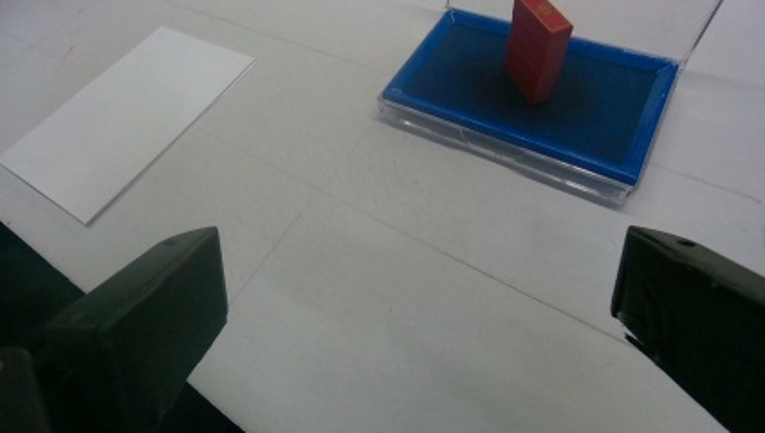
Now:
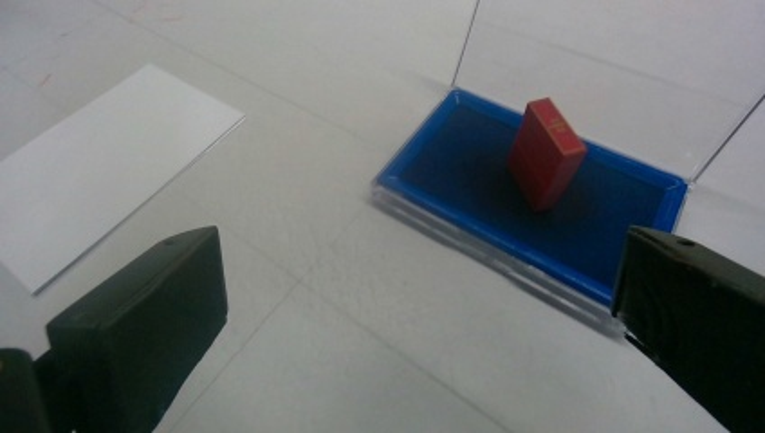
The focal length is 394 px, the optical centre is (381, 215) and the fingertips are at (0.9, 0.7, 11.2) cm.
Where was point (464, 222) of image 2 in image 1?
[467, 121]
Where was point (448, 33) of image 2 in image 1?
out of view
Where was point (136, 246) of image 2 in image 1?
[170, 177]
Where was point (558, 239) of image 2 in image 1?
[556, 125]
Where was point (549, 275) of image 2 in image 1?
[551, 157]
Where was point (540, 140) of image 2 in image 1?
[529, 27]
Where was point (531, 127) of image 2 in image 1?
[519, 17]
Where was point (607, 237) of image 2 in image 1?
[601, 119]
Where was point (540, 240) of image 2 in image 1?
[539, 128]
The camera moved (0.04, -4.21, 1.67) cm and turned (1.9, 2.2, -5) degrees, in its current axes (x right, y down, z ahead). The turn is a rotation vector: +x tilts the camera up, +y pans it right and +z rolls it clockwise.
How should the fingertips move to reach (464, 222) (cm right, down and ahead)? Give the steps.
In image 1: (467, 121)
Lens distortion: small
With the camera's turn undone = (467, 121) rotated by (-1.9, -2.2, 5) degrees = (458, 142)
Shift in y = 142 - 222 = -80 px
Pixels from centre = 142 - 215 = -73 px
Depth = (focal length * move down - pixels from centre * move ahead) / shift = (394 * (-4.21) - (-73) * 1.67) / (-80) = (-1658.74 - (-121.91)) / (-80) = -1536.83 / (-80) = 19.2 cm
Right of the camera = (x - centre x) * depth / focal length = (464 - 381) * 19.2 / 394 = 4.0 cm
Down from the camera = (y - centre y) * depth / focal length = (222 - 215) * 19.2 / 394 = 0.3 cm
Offset = (right, down, depth) - fingertips = (4.0, 0.3, 19.2) - (0.9, 0.7, 11.2) = (3.1, -0.4, 8.0) cm
Between the fingers? no
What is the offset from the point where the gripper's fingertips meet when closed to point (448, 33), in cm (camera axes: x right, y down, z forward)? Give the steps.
In image 1: out of view, so can't triangulate
Depth: about 29.3 cm
Right of the camera: about 5.0 cm
Down from the camera: about -13.7 cm
Offset = (right, down, depth) - fingertips = (5.0, -13.7, 29.3) - (0.9, 0.7, 11.2) = (4.1, -14.4, 18.1) cm
Between the fingers? no
